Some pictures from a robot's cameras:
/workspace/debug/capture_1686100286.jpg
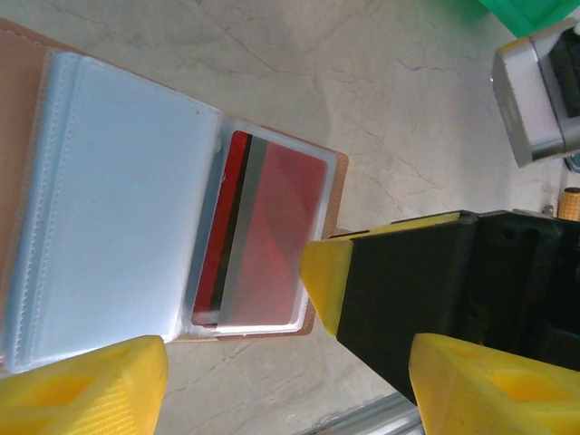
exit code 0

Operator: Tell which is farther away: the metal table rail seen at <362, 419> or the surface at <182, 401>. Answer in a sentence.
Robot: For the metal table rail seen at <362, 419> versus the surface at <182, 401>, the deeper object is the metal table rail seen at <362, 419>.
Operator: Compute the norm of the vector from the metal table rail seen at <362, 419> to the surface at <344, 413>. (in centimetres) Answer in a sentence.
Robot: A string stretched from the metal table rail seen at <362, 419> to the surface at <344, 413> would measure 2 cm.
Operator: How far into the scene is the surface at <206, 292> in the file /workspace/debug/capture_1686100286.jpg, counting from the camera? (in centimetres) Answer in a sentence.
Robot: In camera coordinates, the surface at <206, 292> in the file /workspace/debug/capture_1686100286.jpg has a depth of 15 cm.
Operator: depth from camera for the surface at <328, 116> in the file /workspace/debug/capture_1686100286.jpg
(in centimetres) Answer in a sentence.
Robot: From where the picture was taken, the surface at <328, 116> in the file /workspace/debug/capture_1686100286.jpg is about 19 cm away.
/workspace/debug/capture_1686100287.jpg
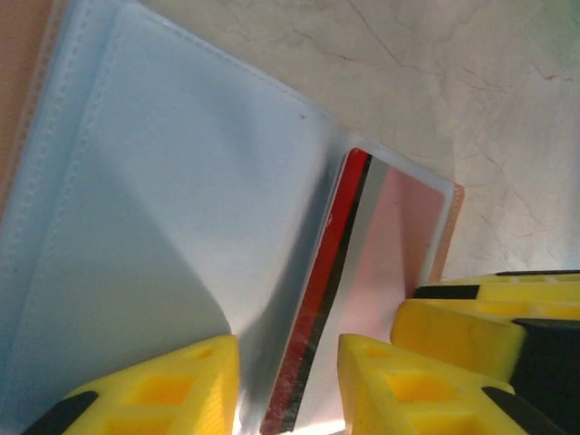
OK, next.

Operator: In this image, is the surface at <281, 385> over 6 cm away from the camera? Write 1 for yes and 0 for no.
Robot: 1
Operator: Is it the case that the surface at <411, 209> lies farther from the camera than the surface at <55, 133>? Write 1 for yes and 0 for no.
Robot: 1
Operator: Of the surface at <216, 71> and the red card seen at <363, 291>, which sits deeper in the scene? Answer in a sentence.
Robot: For the surface at <216, 71> versus the red card seen at <363, 291>, the deeper object is the red card seen at <363, 291>.
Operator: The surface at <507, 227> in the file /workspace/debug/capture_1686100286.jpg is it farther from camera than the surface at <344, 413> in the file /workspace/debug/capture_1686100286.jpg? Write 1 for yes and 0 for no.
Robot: 0
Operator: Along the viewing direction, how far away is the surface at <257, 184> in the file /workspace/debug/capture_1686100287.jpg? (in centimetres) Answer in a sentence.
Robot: Along the camera's viewing axis, the surface at <257, 184> in the file /workspace/debug/capture_1686100287.jpg is 9 cm out.
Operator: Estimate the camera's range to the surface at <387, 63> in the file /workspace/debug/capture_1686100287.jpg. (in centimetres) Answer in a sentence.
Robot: The camera depth at the surface at <387, 63> in the file /workspace/debug/capture_1686100287.jpg is 11 cm.
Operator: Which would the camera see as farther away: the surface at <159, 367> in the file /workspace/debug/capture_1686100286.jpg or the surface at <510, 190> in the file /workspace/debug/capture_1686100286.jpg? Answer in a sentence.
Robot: Comparing the surface at <159, 367> in the file /workspace/debug/capture_1686100286.jpg with the surface at <510, 190> in the file /workspace/debug/capture_1686100286.jpg, the object at greater depth is the surface at <510, 190> in the file /workspace/debug/capture_1686100286.jpg.
